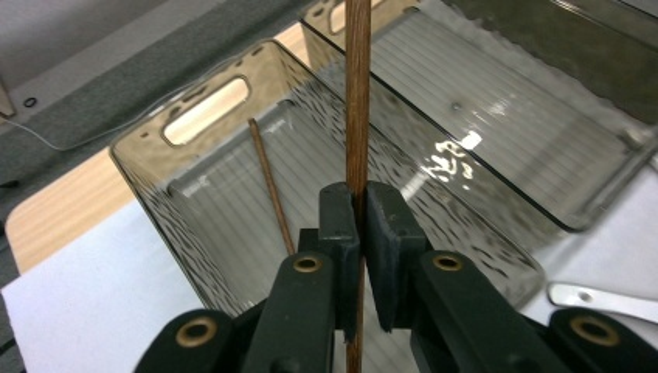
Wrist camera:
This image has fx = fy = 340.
Query: which is deeper the surface at (401, 132) or the surface at (166, 28)
Result: The surface at (166, 28)
